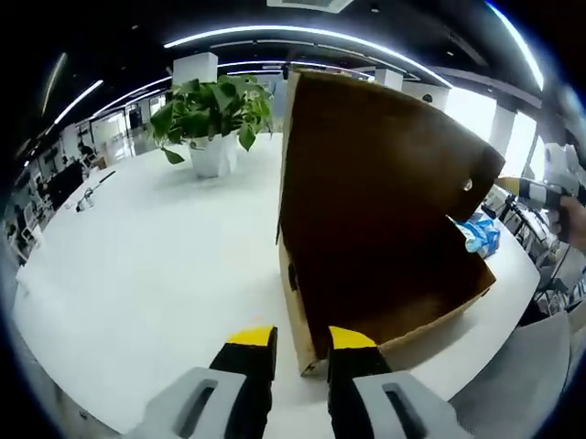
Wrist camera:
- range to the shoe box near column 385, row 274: 27.7 cm
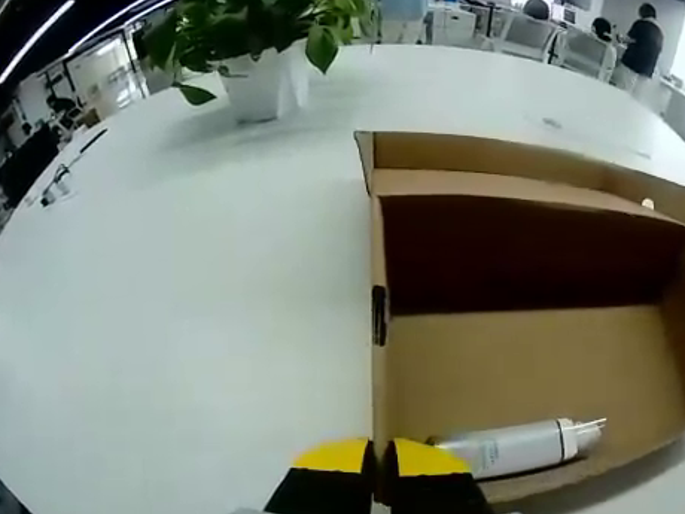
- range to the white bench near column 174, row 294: 26.7 cm
